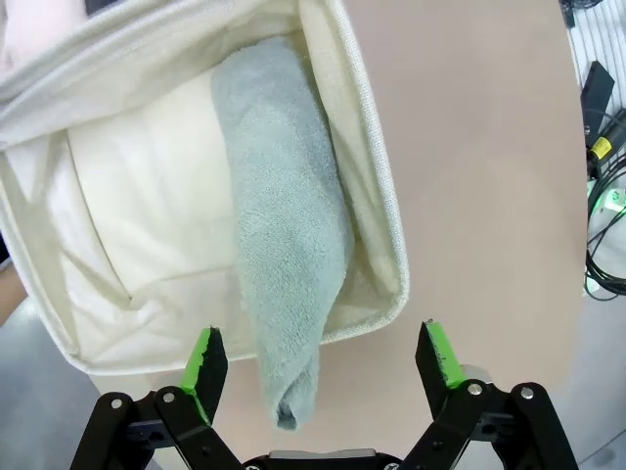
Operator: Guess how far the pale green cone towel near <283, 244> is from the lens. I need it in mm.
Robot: 178 mm.
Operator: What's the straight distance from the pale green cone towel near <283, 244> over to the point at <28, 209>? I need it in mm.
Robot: 241 mm.
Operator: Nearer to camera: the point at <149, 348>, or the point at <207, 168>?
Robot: The point at <149, 348>.
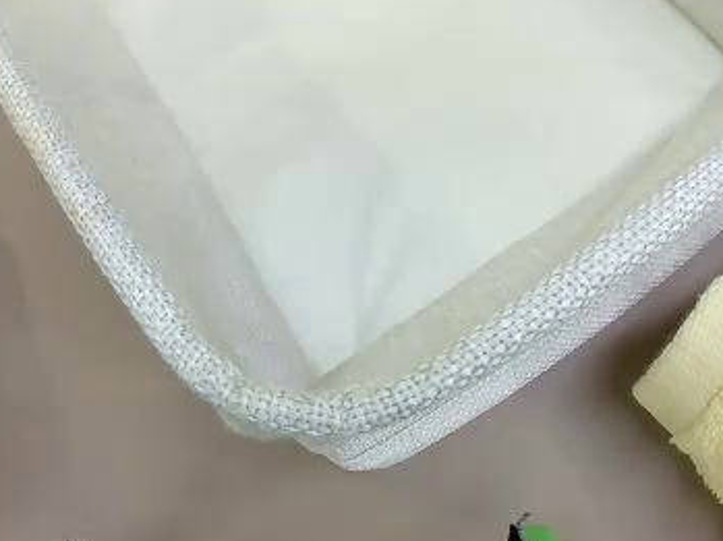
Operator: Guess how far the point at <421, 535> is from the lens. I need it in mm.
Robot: 233 mm.
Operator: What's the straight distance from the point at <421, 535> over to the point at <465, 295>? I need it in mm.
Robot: 79 mm.
